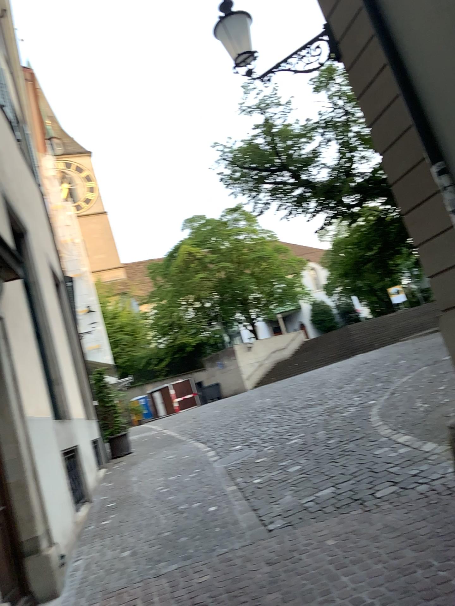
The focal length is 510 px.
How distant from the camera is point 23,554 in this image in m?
4.20

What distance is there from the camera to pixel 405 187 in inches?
181

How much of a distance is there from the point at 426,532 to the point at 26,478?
326 centimetres

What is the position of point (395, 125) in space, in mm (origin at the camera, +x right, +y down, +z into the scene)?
(1486, -1562, 4484)

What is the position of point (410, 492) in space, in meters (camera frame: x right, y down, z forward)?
(1.53, 1.61, 4.25)

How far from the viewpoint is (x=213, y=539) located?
14.4 ft

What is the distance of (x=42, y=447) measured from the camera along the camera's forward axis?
4730 mm

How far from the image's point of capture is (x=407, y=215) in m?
4.70

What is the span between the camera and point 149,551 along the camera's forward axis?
4.45 meters

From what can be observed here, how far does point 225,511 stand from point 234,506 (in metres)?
0.11

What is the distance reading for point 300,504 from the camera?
467 cm

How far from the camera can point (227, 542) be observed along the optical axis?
4.26 metres

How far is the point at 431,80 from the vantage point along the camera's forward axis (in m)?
3.85

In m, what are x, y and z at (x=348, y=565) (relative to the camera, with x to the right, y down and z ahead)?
(0.78, 1.71, 3.27)
